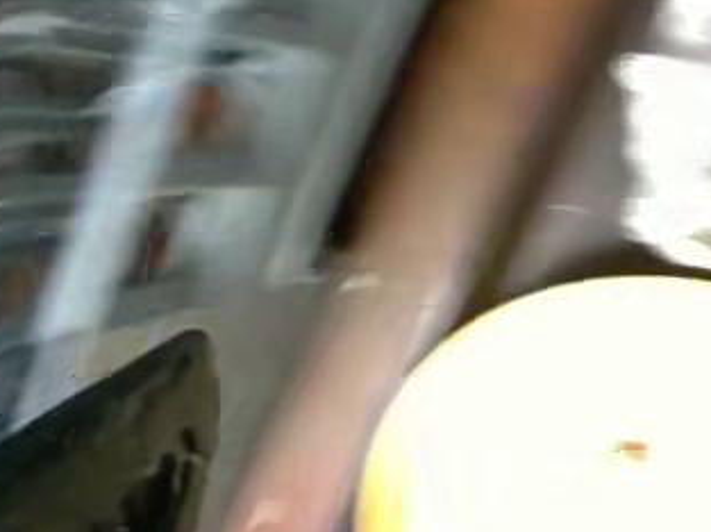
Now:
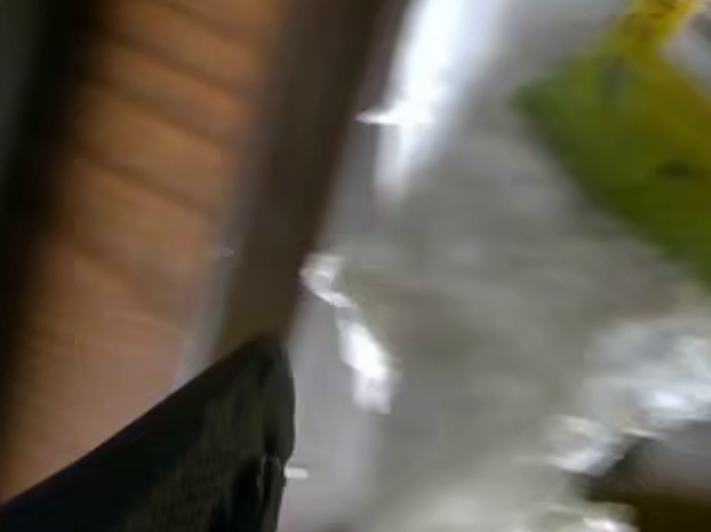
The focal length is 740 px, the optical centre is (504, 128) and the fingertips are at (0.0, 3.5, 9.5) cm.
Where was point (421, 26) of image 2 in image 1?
out of view
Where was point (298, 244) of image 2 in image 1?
[597, 61]
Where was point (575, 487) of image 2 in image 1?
out of view
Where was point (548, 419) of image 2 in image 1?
out of view
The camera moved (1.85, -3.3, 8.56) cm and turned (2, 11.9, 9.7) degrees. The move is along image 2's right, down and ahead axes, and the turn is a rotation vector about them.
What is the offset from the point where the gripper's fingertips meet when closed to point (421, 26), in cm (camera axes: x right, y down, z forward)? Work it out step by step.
Match in image 1: out of view, so can't triangulate
Depth ≈ 12.1 cm
Right of the camera = (x - centre x) · depth / focal length = (421 - 504) · 12.1 / 740 = -1.4 cm
Down from the camera = (y - centre y) · depth / focal length = (26 - 128) · 12.1 / 740 = -1.7 cm
Offset = (right, down, depth) - fingertips = (-1.4, -1.7, 12.1) - (0.0, 3.5, 9.5) = (-1.4, -5.2, 2.6) cm
Is that point where the fingertips would close? no
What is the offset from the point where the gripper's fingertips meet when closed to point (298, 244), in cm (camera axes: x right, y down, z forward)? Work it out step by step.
Match in image 1: (597, 61)
Lens distortion: small
Corrected for the turn = (597, 61) rotated by (-2, -11.9, -9.7) degrees = (433, 85)
Parallax in y = 85 - 244 = -159 px
Pixels from centre = 85 - 128 = -43 px
Depth = (focal length · move down - pixels from centre · move ahead) / parallax = (740 · (-3.3) - (-43) · 8.56) / (-159) = (-2442 - (-368.08)) / (-159) = -2073.92 / (-159) = 13.0 cm
Right of the camera = (x - centre x) · depth / focal length = (298 - 504) · 13.0 / 740 = -3.6 cm
Down from the camera = (y - centre y) · depth / focal length = (244 - 128) · 13.0 / 740 = 2.0 cm
Offset = (right, down, depth) - fingertips = (-3.6, 2.0, 13.0) - (0.0, 3.5, 9.5) = (-3.6, -1.5, 3.5) cm
Is that point where the fingertips would close? no
